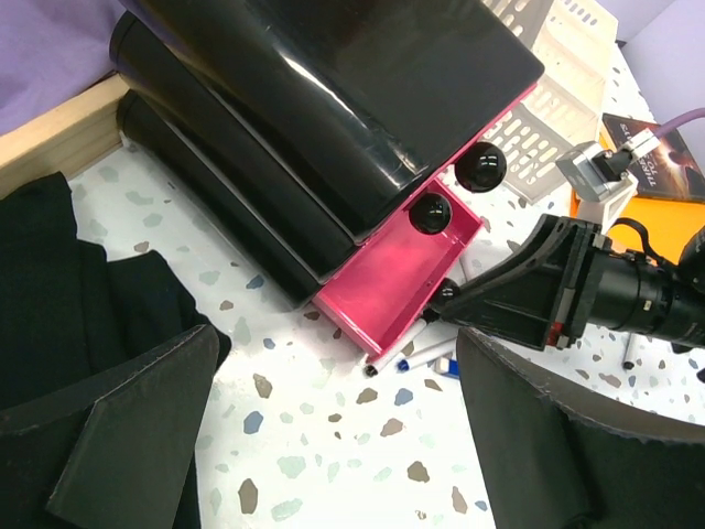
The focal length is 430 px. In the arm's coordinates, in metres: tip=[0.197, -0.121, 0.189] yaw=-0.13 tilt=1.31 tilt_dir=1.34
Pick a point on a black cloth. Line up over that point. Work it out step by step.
Black cloth: pixel (79, 313)
Where the gripper would land: (249, 408)
Offset right in the image ≈ -0.100 m
Offset up in the image ≈ 0.029 m
Image right, in the arm's axes = (cos(yaw), sin(yaw)) = (cos(-0.13), sin(-0.13)) = (0.992, -0.130)
Image up, in the arm's axes = (-sin(yaw), cos(yaw)) = (0.130, 0.992)
Move = offset right * image right + offset up * image up = -0.100 * (0.992, -0.130) + 0.029 * (0.130, 0.992) = (-0.095, 0.042) m
New position = tip + move = (0.197, -0.121) + (-0.095, 0.042) = (0.102, -0.079) m
Length of the move = sqrt((-0.095)^2 + 0.042^2) = 0.104 m
Lined up before moving (within 0.02 m)? 0.104 >= 0.02, so no
